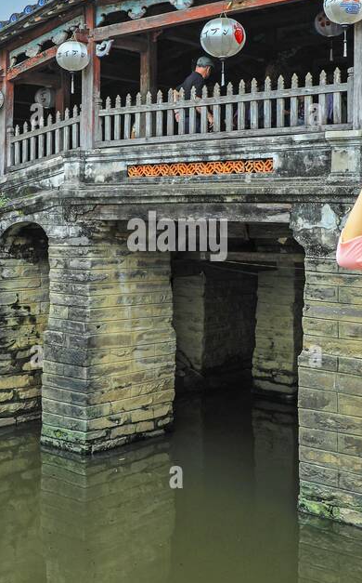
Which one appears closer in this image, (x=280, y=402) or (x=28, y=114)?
(x=280, y=402)

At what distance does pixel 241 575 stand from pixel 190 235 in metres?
3.77

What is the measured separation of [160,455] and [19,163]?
4605mm

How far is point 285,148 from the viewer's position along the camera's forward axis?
725 centimetres

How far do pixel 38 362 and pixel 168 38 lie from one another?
4.88 meters

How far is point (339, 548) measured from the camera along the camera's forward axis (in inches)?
266

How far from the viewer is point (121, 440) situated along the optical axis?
9.47m

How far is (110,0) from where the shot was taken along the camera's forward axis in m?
8.69

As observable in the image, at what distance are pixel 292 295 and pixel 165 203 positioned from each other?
460cm

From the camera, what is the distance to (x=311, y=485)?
23.6ft

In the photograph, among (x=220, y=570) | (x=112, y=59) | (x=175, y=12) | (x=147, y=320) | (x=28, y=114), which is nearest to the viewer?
(x=220, y=570)

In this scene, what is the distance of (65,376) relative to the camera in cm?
919

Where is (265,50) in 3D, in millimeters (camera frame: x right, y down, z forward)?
(1263, -3617, 10871)

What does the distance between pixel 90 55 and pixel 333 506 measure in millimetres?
6000

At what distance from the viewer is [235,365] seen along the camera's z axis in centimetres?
1348

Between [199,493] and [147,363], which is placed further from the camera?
[147,363]

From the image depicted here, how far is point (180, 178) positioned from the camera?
814 centimetres

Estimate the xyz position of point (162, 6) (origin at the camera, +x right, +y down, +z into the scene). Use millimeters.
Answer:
(-224, -3518, 8935)

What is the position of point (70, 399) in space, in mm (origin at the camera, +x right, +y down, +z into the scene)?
(-1394, 1350, 9149)

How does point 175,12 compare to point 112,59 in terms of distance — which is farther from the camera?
point 112,59

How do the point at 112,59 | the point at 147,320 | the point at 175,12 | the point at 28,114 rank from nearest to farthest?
the point at 175,12 → the point at 147,320 → the point at 112,59 → the point at 28,114

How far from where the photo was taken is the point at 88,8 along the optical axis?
8.93m

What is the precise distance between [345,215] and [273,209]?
33.6 inches
